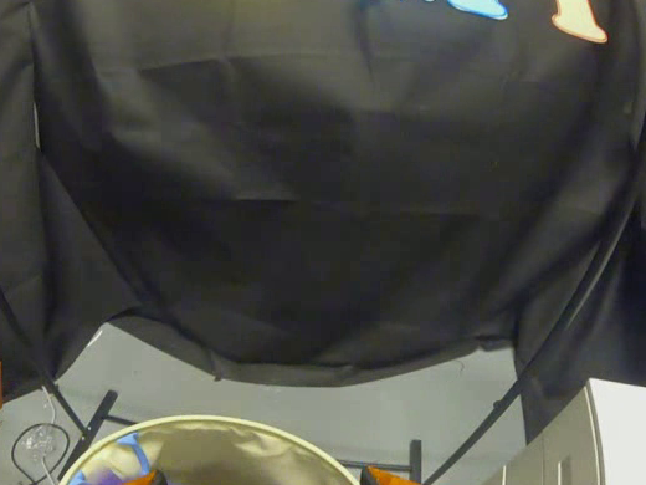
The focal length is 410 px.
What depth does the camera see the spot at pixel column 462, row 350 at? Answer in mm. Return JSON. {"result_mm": 1248}
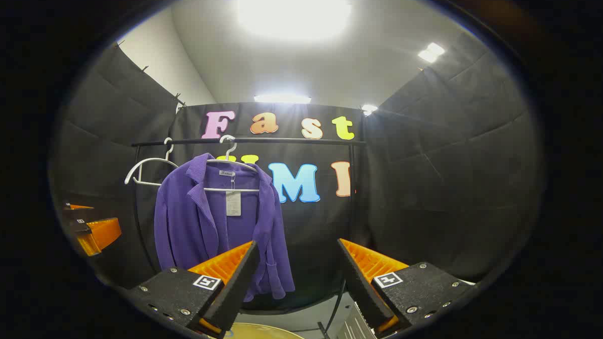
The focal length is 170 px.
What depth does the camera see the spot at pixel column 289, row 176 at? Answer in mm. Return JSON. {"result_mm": 1038}
